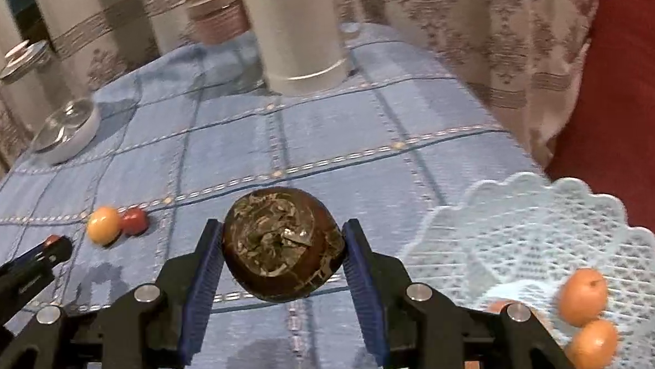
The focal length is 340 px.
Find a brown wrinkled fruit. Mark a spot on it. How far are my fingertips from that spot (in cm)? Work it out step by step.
Where the fingertips would meet: at (282, 237), depth ~ 12.9 cm
Brown wrinkled fruit: at (282, 241), depth ~ 10.3 cm
Forward = object depth - fingertip depth = 10.3 - 12.9 = -2.6 cm
Right of the fingertips ~ 0.0 cm
Down from the fingertips ~ -0.6 cm
Distance = sqrt(forward**2 + right**2 + down**2) = sqrt((-2.6)**2 + 0.0**2 + (-0.6)**2) = 2.7 cm
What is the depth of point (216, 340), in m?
0.22
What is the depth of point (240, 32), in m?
0.45
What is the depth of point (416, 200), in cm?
27.6
